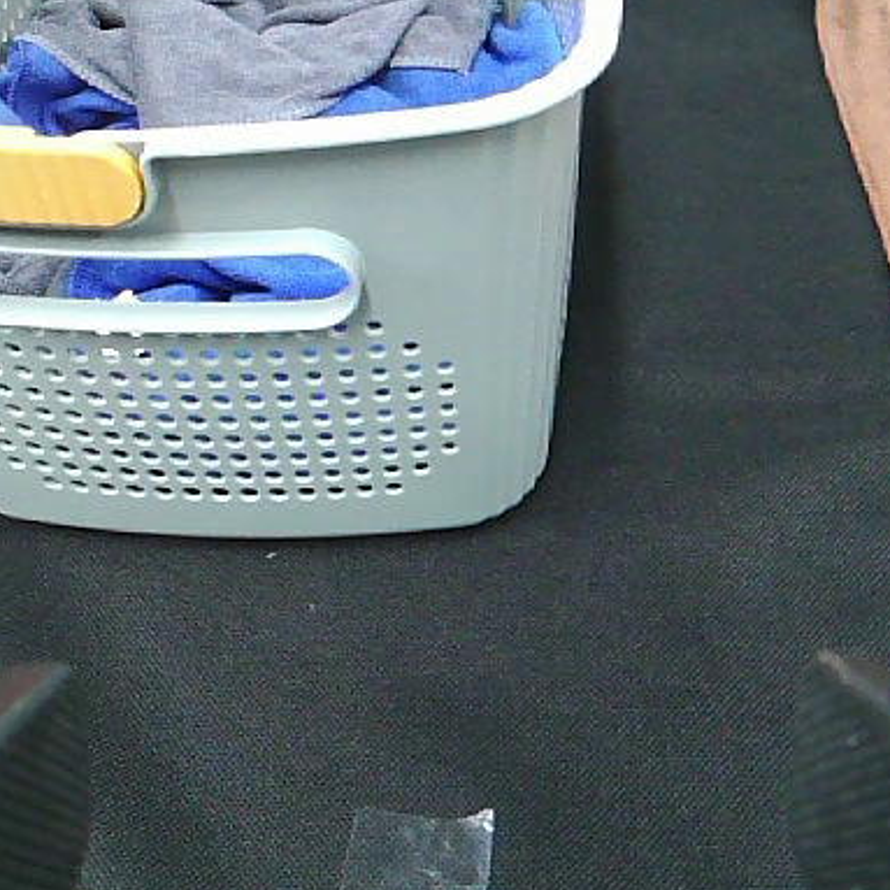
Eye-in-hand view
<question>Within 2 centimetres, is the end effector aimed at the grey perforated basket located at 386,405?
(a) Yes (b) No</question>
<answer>(b) No</answer>
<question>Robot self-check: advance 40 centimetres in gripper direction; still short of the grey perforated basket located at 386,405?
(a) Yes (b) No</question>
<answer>(b) No</answer>
